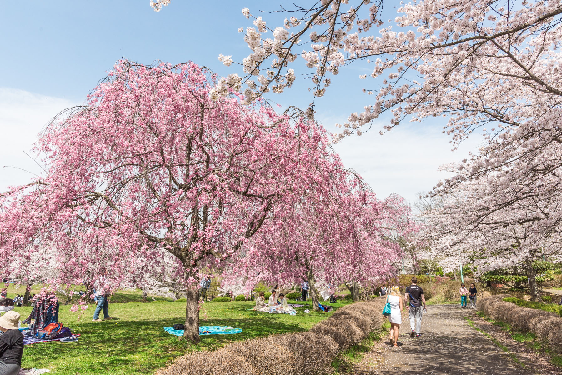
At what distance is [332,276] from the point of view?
48.3ft

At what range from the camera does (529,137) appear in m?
5.98

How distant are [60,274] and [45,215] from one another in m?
1.22

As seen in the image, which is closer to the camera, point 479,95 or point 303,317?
point 479,95

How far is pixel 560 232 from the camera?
846 centimetres

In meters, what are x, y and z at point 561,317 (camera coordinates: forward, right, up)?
(8.98, 8.16, -3.79)

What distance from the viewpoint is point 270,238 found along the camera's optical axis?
957 cm

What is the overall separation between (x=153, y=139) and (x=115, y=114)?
991 millimetres

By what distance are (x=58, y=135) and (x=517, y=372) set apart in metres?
11.1

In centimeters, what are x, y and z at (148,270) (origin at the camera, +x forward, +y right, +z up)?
(1054, -451, -283)

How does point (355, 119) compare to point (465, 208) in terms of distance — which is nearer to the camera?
point (355, 119)

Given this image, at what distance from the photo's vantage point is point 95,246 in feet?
21.6

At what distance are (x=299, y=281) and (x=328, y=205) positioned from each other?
10.1m

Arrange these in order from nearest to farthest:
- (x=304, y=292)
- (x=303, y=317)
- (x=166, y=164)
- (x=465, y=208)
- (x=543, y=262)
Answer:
(x=166, y=164) < (x=465, y=208) < (x=303, y=317) < (x=543, y=262) < (x=304, y=292)

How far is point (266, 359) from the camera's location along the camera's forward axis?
4.32m

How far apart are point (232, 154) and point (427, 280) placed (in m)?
33.2

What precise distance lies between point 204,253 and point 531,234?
904 centimetres

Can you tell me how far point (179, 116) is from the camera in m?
7.45

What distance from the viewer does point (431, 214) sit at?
18.9m

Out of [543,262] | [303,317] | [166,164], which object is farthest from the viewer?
[543,262]

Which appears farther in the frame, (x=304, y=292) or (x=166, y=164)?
(x=304, y=292)

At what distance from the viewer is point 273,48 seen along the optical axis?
3674mm

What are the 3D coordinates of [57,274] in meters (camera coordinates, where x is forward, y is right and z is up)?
(5.81, -4.21, -1.64)
